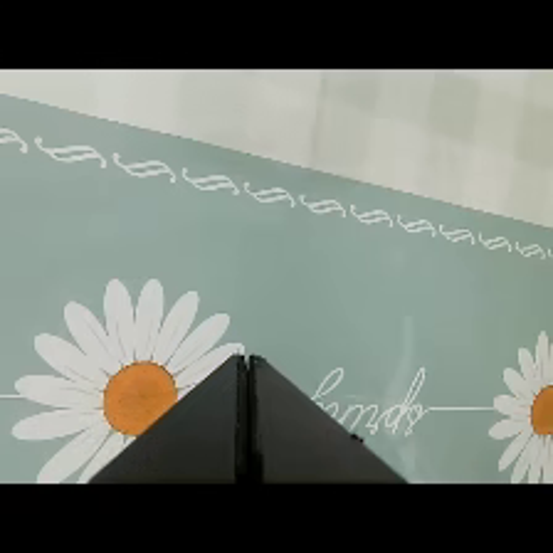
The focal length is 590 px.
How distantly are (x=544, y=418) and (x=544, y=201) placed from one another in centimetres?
16.1

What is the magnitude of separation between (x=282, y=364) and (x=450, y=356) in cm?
12.8

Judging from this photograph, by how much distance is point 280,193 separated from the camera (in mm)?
324

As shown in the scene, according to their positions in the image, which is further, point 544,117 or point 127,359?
point 544,117

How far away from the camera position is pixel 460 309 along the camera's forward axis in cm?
39.3

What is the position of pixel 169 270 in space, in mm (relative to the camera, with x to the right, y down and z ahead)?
(-45, -8, 299)

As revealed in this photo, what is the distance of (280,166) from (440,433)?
0.21m

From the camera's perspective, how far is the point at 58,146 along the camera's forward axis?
270 millimetres

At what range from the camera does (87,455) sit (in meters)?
0.29

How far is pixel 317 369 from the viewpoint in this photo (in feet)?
1.13

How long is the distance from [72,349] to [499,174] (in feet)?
0.97

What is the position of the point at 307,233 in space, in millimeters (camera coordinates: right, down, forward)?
(28, -30, 334)

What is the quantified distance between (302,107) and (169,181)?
88mm

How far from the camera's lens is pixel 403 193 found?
0.36m

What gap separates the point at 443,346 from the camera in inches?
15.29

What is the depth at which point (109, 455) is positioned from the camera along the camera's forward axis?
0.29m

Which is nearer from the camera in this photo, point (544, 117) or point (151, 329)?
point (151, 329)

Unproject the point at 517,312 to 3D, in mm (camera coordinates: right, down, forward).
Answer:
(183, 18, 418)

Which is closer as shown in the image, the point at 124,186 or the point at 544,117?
the point at 124,186

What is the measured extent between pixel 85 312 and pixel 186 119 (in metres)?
0.11

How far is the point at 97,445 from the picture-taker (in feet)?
0.95
